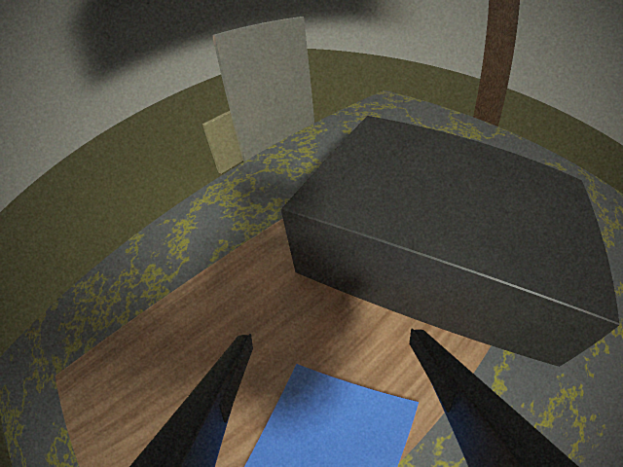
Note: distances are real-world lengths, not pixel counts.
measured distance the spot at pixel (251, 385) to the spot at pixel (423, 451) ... 4.8 inches
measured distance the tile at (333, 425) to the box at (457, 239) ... 5.3 inches
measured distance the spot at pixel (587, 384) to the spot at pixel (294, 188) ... 13.9 inches
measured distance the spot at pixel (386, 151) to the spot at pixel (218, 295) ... 7.1 inches
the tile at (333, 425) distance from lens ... 5.6 inches
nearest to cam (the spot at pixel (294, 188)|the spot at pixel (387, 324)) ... The spot at pixel (387, 324)
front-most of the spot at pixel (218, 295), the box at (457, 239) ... The box at (457, 239)
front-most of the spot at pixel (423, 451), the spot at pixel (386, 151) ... The spot at pixel (423, 451)
